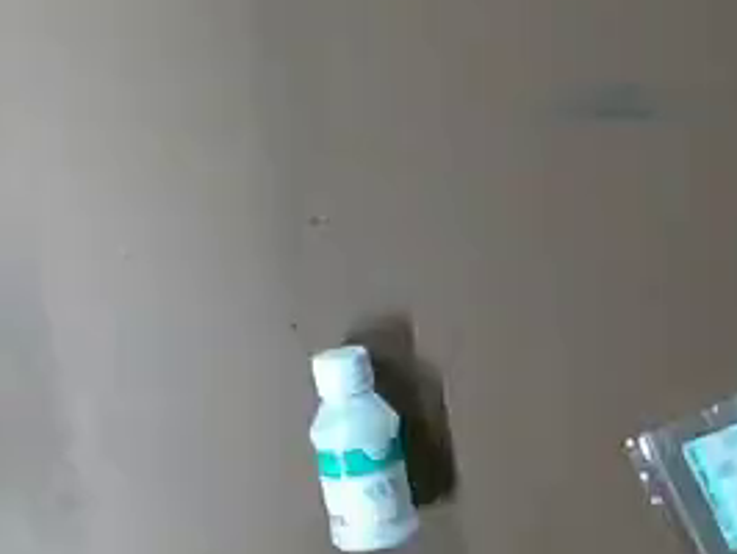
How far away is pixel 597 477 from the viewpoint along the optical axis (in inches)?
21.98

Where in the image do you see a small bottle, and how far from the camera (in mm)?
(361, 458), 528 mm

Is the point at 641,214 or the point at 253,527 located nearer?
the point at 641,214

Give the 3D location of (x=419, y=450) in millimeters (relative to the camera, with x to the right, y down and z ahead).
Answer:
(28, 93, 570)

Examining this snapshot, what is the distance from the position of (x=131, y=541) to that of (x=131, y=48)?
0.268m

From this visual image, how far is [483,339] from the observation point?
1.823ft

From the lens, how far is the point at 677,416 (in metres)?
0.547

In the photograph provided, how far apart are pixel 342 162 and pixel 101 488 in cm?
22.7

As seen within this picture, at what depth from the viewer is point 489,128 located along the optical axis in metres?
0.538

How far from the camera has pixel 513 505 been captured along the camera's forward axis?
56.7 cm

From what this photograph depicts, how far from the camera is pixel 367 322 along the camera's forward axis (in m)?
0.563

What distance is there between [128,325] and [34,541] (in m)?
0.140

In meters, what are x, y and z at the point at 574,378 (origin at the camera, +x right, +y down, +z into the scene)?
(0.107, 0.053, 0.552)

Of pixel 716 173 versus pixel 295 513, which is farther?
pixel 295 513

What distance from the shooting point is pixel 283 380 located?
1.885 ft

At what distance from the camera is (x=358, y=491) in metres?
0.530

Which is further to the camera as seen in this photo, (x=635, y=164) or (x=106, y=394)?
(x=106, y=394)

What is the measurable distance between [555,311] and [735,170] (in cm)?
11.3
